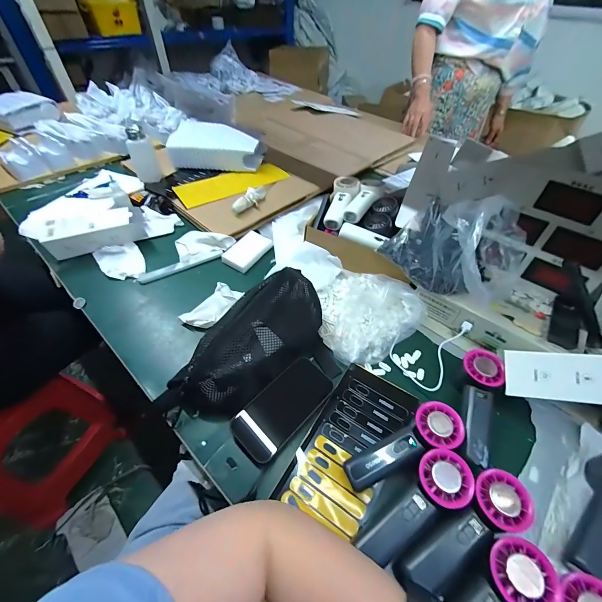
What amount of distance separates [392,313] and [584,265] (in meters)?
0.296

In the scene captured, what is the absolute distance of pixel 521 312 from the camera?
48.8cm

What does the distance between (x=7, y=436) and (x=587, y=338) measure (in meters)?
1.215

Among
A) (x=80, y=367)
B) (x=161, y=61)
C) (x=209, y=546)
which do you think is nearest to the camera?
(x=209, y=546)

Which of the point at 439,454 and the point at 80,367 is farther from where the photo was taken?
the point at 80,367

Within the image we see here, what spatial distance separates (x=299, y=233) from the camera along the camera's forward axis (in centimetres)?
68.9

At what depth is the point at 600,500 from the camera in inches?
13.59

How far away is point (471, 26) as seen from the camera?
0.965m

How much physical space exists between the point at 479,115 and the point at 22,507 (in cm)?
194.8

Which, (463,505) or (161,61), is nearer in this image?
(463,505)

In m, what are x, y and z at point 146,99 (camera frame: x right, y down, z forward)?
(-0.559, -0.728, 1.077)

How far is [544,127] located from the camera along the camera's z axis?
71.74 inches

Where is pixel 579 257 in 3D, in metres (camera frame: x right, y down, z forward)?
(0.428, -0.067, 0.457)

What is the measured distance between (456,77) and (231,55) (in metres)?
0.956

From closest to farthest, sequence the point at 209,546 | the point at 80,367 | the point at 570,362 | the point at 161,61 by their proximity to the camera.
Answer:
1. the point at 209,546
2. the point at 570,362
3. the point at 80,367
4. the point at 161,61

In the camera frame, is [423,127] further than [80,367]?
No

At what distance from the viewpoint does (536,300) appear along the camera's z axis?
502 millimetres

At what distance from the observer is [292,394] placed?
1.518ft

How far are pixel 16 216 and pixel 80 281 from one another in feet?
1.252

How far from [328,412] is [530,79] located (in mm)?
2702

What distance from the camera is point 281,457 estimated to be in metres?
0.391

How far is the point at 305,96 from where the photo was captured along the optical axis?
1.429m

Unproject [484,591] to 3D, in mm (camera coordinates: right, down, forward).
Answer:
(176, 279, 285)
